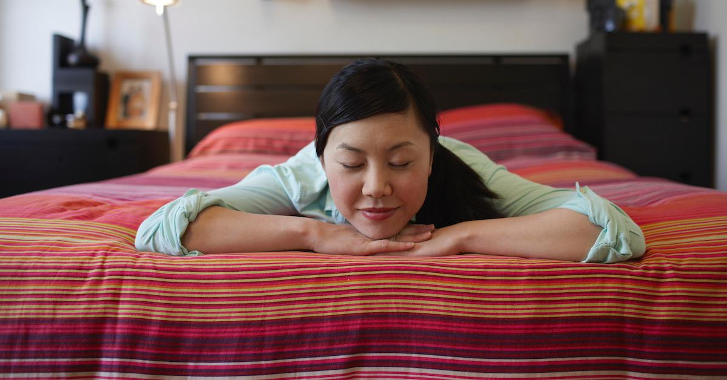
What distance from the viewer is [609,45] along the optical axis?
2646mm

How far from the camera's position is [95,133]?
273 centimetres

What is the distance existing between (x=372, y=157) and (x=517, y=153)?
5.23 ft

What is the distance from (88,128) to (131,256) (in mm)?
2153

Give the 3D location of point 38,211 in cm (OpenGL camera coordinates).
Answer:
(-73, -5, -122)

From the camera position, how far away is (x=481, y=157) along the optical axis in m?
1.43

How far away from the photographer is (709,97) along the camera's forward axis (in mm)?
2656

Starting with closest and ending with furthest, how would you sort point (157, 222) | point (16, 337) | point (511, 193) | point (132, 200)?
point (16, 337)
point (157, 222)
point (511, 193)
point (132, 200)

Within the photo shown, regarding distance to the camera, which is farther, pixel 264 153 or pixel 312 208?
pixel 264 153

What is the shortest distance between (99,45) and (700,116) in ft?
10.7

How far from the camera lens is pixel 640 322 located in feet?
2.76

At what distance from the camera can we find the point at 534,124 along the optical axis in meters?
2.47

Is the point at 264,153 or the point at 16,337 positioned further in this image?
the point at 264,153

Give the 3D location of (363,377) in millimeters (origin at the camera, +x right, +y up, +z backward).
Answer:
(0, -279, -812)

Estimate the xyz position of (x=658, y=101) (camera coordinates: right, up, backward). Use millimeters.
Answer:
(1444, 431, -2670)

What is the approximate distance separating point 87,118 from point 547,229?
281 cm

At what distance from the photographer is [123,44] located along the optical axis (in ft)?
10.4

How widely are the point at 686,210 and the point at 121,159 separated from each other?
96.5 inches

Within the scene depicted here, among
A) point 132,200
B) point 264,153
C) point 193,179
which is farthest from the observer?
point 264,153

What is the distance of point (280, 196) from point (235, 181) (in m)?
0.77

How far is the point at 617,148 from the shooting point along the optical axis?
2691mm

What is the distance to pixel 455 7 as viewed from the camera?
308cm

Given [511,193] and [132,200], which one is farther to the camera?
[132,200]
